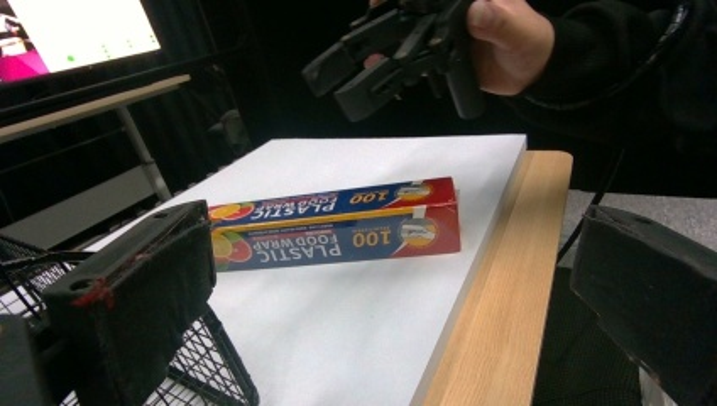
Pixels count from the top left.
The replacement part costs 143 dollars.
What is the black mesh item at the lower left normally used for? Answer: Holding or carrying things
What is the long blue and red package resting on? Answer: It is resting on a white tabletop.
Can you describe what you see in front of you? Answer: I see a box of plastic food wrap on a white surface with a wood-coloured edge, a black wire mesh basket at the lower left, and a person's hand holding a black gripper above.
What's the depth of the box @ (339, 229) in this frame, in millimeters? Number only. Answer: 338
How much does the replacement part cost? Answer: The replacement part costs 143 dollars.
